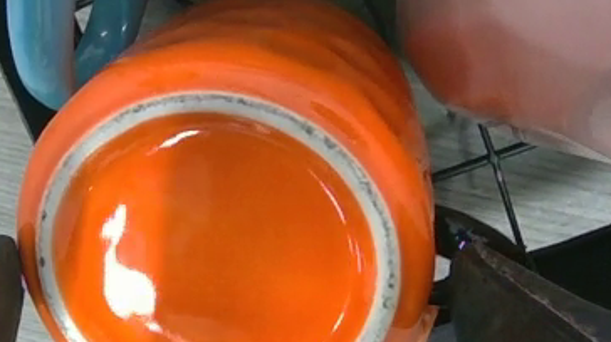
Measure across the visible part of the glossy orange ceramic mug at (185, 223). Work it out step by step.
Physical span ≈ 7.9 cm
Edge pixels: (22, 250), (430, 184)
Apparent span = sqrt((430 - 22)^2 + (250 - 184)^2) = 413 px
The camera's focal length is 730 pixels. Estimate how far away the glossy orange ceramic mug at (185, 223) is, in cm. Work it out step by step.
Depth = focal length * physical span / apparent span = 730 * 7.9 / 413 = 14.0 cm
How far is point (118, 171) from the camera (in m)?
0.134
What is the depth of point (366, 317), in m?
0.133
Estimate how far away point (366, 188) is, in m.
0.126
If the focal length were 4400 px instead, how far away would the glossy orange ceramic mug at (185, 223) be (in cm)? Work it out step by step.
Depth = focal length * physical span / apparent span = 4400 * 7.9 / 413 = 84.2 cm
